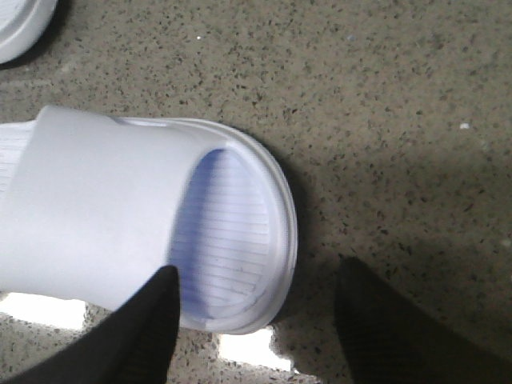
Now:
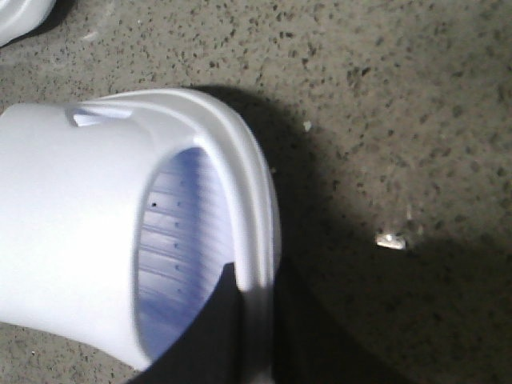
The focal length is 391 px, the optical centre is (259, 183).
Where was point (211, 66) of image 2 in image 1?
[181, 103]
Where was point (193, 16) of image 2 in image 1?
[167, 69]
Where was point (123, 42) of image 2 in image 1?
[98, 82]
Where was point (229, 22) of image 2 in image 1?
[197, 76]
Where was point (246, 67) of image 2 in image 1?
[210, 105]
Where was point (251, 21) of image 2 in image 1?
[215, 76]
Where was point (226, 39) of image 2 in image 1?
[195, 86]
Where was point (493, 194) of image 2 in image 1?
[369, 179]
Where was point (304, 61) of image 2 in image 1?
[254, 103]
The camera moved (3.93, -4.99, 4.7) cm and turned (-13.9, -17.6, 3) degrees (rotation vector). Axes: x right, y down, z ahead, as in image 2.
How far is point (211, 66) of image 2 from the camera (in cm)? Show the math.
Match in image 1: (181, 103)
Lens distortion: small
Corrected for the turn = (181, 103) rotated by (13.9, 17.6, -3) degrees = (294, 0)
Shift in x = 294 - 211 = 83 px
Pixels from centre = 294 - 259 = 35 px
Depth = (focal length * move right - pixels from centre * move ahead) / shift = (391 * 3.93 - 35 * 4.7) / 83 = (1536.63 - 164.5) / 83 = 1372.13 / 83 = 16.5 cm
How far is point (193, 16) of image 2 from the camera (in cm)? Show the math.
Match in image 1: (167, 69)
Lens distortion: small
Corrected for the turn = (167, 69) rotated by (13.9, 17.6, -3) degrees = (277, -37)
Shift in x = 277 - 193 = 84 px
Pixels from centre = 277 - 259 = 18 px
Depth = (focal length * move right - pixels from centre * move ahead) / shift = (391 * 3.93 - 18 * 4.7) / 84 = (1536.63 - 84.6) / 84 = 1452.03 / 84 = 17.3 cm
